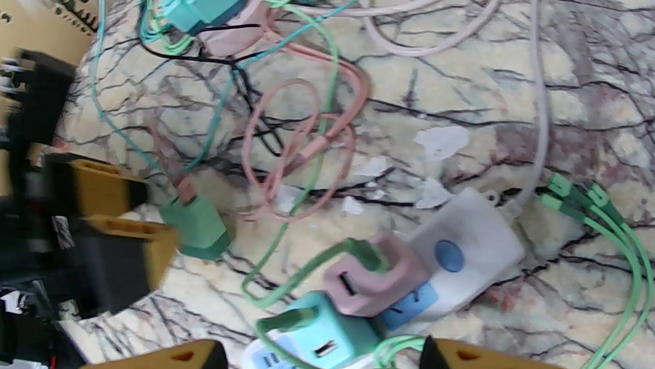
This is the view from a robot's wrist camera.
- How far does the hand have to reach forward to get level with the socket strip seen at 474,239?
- 9.3 cm
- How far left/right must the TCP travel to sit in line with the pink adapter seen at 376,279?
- right 2.0 cm
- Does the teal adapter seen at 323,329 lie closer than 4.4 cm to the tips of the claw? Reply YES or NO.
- NO
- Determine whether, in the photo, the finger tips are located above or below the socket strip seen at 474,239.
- below
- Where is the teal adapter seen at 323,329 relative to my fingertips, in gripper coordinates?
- left 0.4 cm; down 7.8 cm; forward 5.3 cm
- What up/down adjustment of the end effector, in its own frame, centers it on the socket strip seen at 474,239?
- down 5.9 cm
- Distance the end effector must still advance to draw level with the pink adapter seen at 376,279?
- 6.3 cm
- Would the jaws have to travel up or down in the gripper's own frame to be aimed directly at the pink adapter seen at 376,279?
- down
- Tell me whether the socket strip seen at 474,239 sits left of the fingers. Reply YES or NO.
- NO
